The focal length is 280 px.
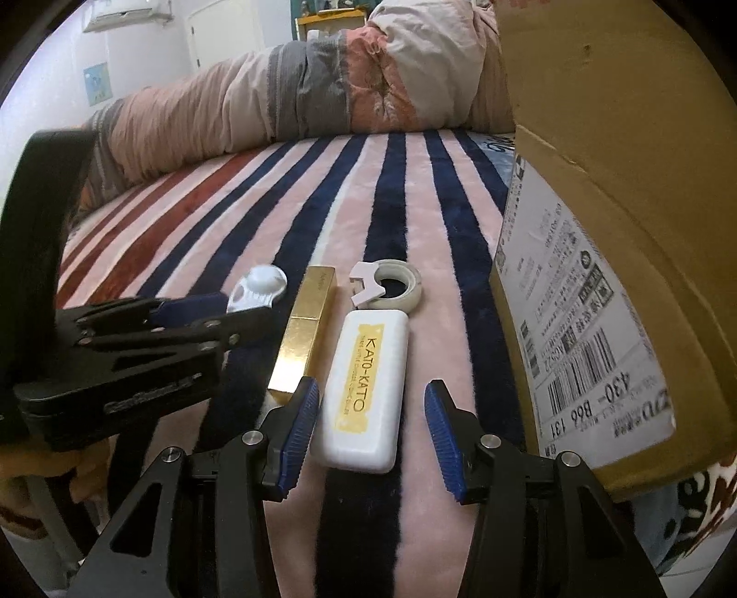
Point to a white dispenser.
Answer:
[389, 288]

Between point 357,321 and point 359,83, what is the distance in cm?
49.4

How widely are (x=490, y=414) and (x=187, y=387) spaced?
0.423ft

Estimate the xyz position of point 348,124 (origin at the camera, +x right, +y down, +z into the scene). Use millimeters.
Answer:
(-39, -368, 461)

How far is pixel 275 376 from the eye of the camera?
0.133 metres

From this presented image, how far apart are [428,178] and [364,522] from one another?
1.100 feet

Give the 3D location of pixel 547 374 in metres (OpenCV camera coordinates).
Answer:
(0.072, 0.024, 0.095)

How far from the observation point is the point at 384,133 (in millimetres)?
480

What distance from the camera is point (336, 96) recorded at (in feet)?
1.329

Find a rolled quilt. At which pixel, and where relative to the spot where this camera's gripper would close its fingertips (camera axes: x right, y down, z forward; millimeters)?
[300,97], offset (-125, -433, 266)

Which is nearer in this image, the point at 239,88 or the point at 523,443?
the point at 523,443

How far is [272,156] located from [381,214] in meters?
0.326

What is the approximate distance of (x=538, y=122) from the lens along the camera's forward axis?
0.073m

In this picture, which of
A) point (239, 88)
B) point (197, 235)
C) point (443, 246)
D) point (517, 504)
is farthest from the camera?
point (239, 88)

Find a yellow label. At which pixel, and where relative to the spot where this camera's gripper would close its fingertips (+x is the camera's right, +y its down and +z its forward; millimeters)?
[366, 387], offset (-2, -5, -10)

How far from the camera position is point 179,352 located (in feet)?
0.267

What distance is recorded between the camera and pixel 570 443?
71 millimetres

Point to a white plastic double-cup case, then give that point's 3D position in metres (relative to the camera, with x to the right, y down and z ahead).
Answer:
(258,288), at (-0.070, -0.016, 0.171)

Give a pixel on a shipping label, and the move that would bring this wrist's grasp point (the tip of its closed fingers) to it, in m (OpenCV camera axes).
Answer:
[599,276], offset (0.065, -0.047, -0.069)

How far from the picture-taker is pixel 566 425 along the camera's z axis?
0.076 m

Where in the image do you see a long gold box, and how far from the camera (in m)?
(307,331), 0.148 m

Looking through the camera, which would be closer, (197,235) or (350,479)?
(350,479)

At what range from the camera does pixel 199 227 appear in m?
0.272
